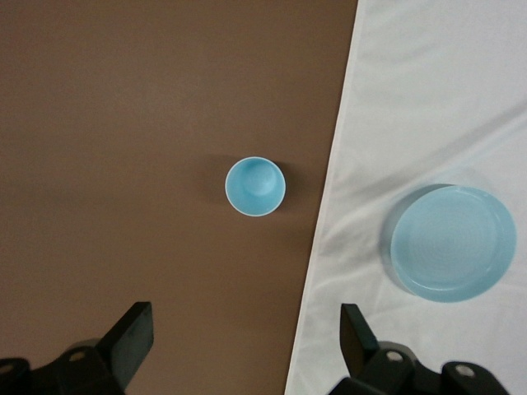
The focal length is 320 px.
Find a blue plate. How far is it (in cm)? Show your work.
Pixel: (453, 248)
Endpoints: (396, 272), (509, 215)
Size in the image = sqrt((509 - 396)^2 + (272 - 215)^2) = 127 px
Physical size ≈ 18.6 cm
Distance = focal length * physical size / size in the image = 320 * 18.6 / 127 = 46.9 cm
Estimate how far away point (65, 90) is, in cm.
46.9
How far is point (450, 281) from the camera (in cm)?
49.9
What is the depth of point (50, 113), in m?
0.476
